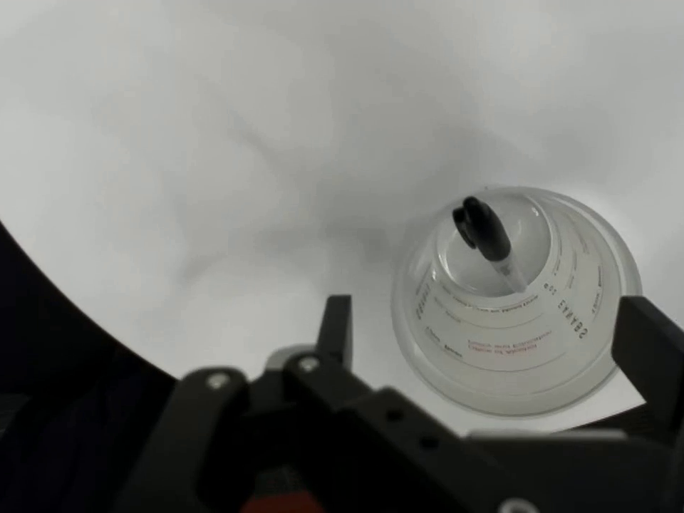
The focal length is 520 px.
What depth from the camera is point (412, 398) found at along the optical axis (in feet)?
1.10

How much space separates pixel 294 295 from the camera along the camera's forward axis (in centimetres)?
33.1

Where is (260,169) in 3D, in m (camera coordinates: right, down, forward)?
(-0.047, -0.051, 0.312)

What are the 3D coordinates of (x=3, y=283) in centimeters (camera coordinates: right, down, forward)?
(-38.5, 3.2, 63.5)

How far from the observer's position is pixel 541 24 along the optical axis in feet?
0.86

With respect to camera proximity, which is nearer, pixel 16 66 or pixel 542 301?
pixel 542 301

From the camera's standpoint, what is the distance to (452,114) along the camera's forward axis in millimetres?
283

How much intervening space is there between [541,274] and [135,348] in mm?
266

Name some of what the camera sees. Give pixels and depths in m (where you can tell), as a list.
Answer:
- clear graduated cup (515, 363)
- black-capped marker pen (491, 239): 0.196 m

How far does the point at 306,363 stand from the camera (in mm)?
117

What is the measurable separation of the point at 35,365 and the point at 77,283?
0.38 meters

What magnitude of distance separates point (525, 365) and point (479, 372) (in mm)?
22

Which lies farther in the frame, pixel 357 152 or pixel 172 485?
pixel 357 152

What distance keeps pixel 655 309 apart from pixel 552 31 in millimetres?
182

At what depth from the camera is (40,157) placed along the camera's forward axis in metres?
0.34

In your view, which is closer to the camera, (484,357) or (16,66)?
(484,357)

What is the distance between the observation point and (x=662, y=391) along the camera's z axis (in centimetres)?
12.7

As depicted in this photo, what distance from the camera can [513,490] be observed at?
71 mm
